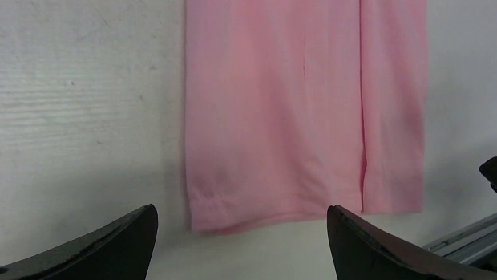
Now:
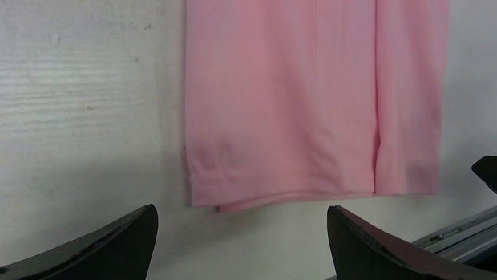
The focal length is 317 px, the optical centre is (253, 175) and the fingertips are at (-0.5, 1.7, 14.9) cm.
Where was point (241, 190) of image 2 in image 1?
[237, 215]
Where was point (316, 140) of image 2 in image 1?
[305, 166]
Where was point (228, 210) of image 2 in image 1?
[226, 233]
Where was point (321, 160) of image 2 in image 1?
[311, 184]
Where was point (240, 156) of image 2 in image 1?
[236, 183]
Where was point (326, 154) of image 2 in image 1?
[316, 179]
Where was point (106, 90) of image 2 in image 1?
[113, 126]
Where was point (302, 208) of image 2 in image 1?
[294, 227]
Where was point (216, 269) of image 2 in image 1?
out of view
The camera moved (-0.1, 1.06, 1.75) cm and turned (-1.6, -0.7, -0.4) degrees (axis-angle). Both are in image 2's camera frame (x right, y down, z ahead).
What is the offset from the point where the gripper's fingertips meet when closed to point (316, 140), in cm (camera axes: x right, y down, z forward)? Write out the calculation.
In image 1: (305, 166)
Lens distortion: small
Without the rotation = (305, 166) rotated by (1.6, 0.7, 0.4) degrees = (309, 157)
Shift in y = 157 - 140 = 17 px
Pixels from centre = 157 - 175 = -18 px
Depth = (focal length × move down - pixels from centre × move ahead) / shift = (317 × 1.06 - (-18) × 1.75) / 17 = (336.02 - (-31.5)) / 17 = 367.52 / 17 = 21.6 cm
Right of the camera = (x - centre x) × depth / focal length = (316 - 253) × 21.6 / 317 = 4.3 cm
Down from the camera = (y - centre y) × depth / focal length = (140 - 175) × 21.6 / 317 = -2.4 cm
From the fingertips = (right, down, depth) - fingertips = (4.3, -2.4, 21.6) - (-0.5, 1.7, 14.9) = (4.8, -4.1, 6.7) cm
Between the fingers? no
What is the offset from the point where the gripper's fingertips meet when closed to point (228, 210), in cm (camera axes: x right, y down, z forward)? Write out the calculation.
In image 1: (226, 233)
Lens distortion: small, but the shift is too small to rely on once the turn is undone
Estimated depth ≈ 19.5 cm
Right of the camera = (x - centre x) × depth / focal length = (228 - 253) × 19.5 / 317 = -1.5 cm
Down from the camera = (y - centre y) × depth / focal length = (210 - 175) × 19.5 / 317 = 2.2 cm
From the fingertips = (right, down, depth) - fingertips = (-1.5, 2.2, 19.5) - (-0.5, 1.7, 14.9) = (-1.0, 0.5, 4.6) cm
Between the fingers? no
